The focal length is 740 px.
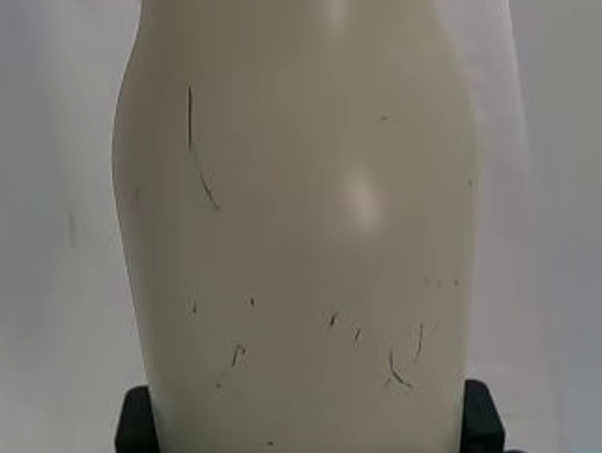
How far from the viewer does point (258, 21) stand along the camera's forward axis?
104 millimetres

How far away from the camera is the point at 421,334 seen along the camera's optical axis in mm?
135

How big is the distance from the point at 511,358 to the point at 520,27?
13.01 inches

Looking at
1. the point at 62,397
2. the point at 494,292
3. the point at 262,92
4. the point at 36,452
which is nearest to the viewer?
the point at 262,92

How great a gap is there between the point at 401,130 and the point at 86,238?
319 millimetres

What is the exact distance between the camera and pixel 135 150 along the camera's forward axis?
120 mm

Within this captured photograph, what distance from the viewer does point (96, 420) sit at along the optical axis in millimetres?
405

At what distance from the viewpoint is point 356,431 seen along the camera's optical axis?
0.463 feet

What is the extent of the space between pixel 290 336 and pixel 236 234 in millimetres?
21

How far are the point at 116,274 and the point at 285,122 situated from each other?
378 mm

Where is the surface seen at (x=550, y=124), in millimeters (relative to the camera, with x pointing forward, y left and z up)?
(741, -250, 103)

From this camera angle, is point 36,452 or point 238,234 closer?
point 238,234

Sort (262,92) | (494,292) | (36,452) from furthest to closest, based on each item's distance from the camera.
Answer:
(494,292)
(36,452)
(262,92)

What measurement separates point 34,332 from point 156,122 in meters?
0.231

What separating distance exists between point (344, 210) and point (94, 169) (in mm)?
339

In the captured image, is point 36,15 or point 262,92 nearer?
point 262,92

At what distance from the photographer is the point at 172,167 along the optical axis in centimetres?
11.7

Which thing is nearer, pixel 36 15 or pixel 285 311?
pixel 285 311

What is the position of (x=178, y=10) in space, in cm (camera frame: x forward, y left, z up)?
(10.8, 1.8, 3.2)

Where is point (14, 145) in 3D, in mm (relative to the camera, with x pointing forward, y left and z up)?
(304, 121, 34)

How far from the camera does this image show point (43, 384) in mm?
326

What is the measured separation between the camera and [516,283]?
592 millimetres

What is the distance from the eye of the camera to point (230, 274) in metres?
0.123
